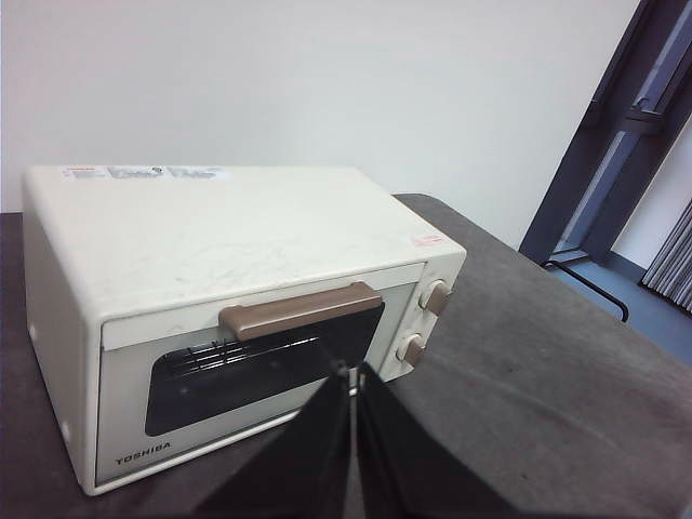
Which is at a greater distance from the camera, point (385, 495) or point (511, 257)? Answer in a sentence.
I'd go with point (511, 257).
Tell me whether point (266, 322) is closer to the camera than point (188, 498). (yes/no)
Yes
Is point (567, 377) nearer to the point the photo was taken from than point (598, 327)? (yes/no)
Yes
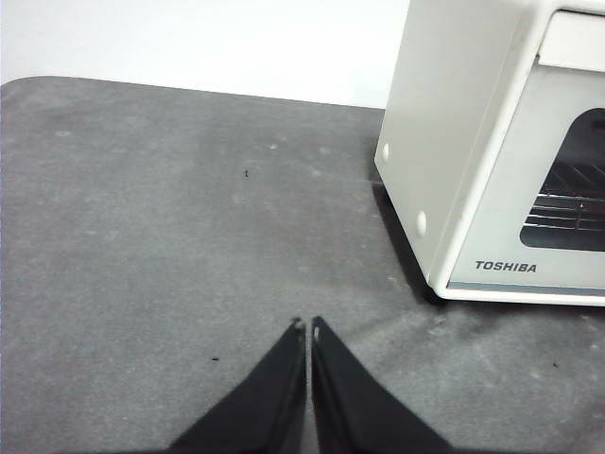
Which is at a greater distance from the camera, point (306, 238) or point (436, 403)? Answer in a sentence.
I'd go with point (306, 238).
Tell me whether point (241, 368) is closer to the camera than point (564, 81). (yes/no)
No
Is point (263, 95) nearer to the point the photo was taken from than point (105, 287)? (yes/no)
No
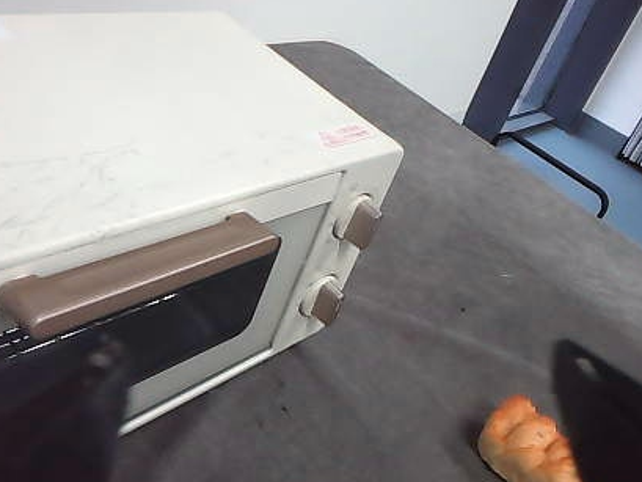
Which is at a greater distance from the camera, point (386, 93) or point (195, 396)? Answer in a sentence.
I'd go with point (386, 93).
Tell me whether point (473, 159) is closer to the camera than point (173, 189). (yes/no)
No
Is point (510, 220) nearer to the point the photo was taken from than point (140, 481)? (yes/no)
No
